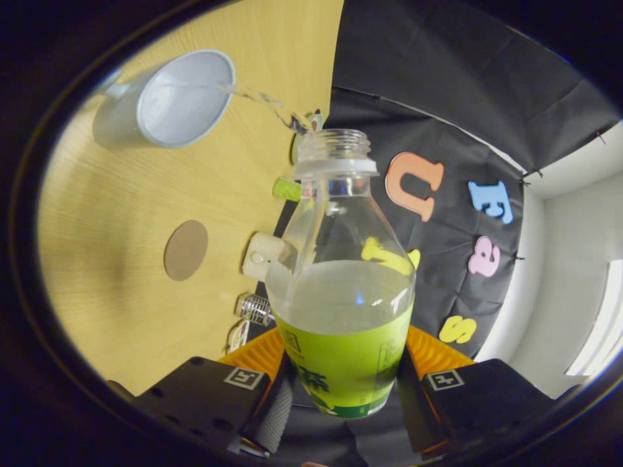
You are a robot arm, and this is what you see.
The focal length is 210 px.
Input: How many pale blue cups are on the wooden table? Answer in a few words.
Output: Just one cup
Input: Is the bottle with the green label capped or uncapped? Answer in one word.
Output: Uncapped
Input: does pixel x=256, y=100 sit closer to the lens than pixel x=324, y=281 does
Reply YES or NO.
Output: NO
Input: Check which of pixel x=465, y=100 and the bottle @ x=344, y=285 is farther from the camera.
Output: pixel x=465, y=100
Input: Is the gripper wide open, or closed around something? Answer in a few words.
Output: Closed around a bottle
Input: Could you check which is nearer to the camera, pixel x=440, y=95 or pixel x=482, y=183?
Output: pixel x=440, y=95
